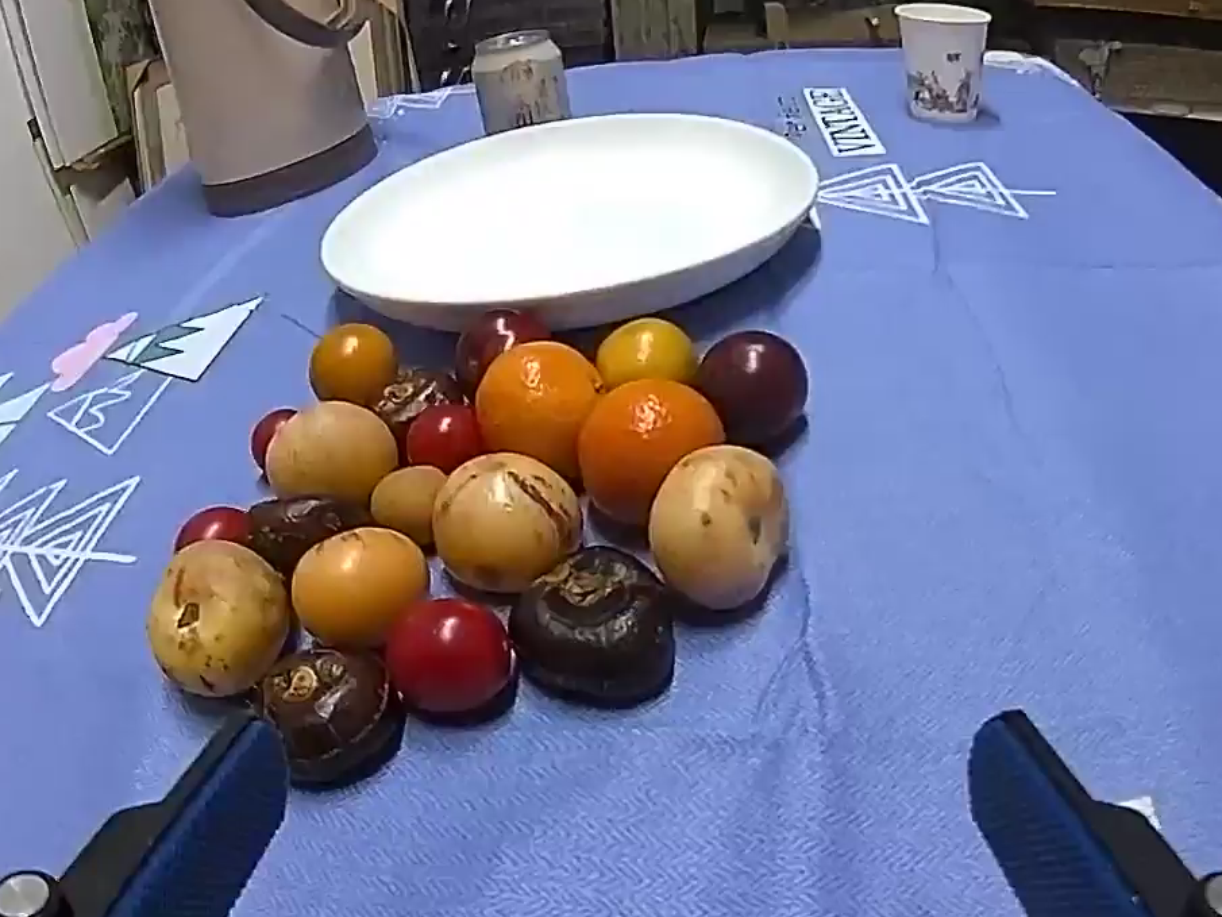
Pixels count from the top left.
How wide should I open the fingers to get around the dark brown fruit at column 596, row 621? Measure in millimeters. 43
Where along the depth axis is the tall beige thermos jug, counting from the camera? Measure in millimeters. 500
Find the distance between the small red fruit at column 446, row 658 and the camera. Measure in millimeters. 206
